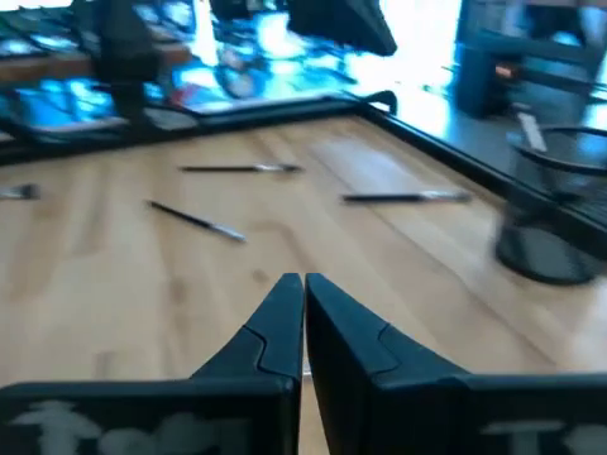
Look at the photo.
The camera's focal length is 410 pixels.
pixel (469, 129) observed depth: 10.0 feet
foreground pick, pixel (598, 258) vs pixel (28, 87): Pixel (598, 258)
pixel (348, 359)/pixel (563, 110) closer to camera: Pixel (348, 359)
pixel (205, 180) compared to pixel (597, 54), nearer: Pixel (205, 180)
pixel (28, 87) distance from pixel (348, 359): 5.6 feet
